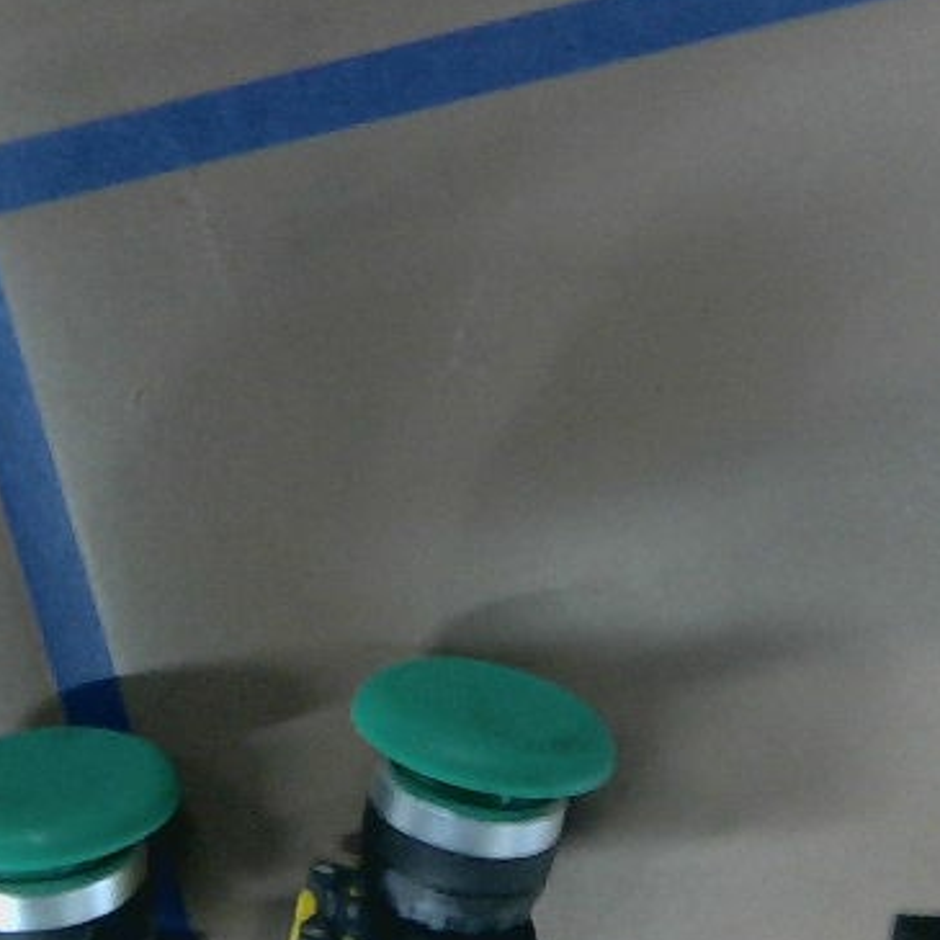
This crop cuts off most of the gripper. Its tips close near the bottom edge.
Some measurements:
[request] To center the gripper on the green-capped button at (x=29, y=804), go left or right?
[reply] Left, that's it.
